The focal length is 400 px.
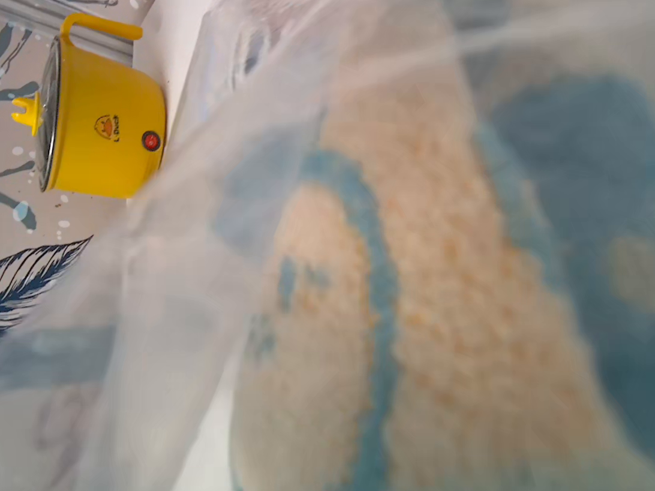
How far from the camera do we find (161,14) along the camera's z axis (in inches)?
21.76

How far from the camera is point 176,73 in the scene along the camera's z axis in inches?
19.51

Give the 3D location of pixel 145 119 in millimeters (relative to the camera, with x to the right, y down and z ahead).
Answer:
(-223, -142, 483)

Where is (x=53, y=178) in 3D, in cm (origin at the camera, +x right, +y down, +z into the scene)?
(-31.9, -7.2, 44.9)

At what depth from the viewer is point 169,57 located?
519mm

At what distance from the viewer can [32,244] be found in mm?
601

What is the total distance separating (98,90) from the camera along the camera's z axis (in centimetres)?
44.7

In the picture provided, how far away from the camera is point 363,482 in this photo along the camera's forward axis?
71 millimetres

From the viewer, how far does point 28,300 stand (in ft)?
1.941

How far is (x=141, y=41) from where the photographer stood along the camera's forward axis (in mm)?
624

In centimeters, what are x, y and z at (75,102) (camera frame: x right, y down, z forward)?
(-27.6, -14.5, 42.7)

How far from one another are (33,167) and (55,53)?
0.249 meters

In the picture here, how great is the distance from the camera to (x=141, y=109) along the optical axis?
0.481m
